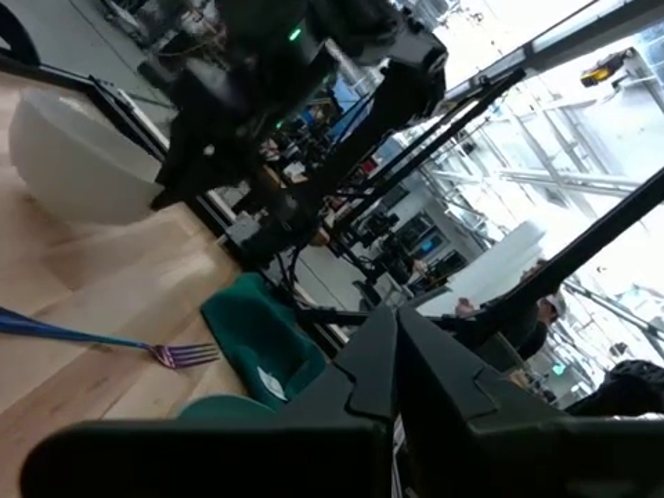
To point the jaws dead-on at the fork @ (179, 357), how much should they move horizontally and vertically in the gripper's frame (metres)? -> 0.189 m to the left and 0.189 m down
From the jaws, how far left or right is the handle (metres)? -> 0.250 m to the left
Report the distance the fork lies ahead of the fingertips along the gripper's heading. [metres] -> 0.277 m
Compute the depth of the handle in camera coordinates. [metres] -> 0.299 m
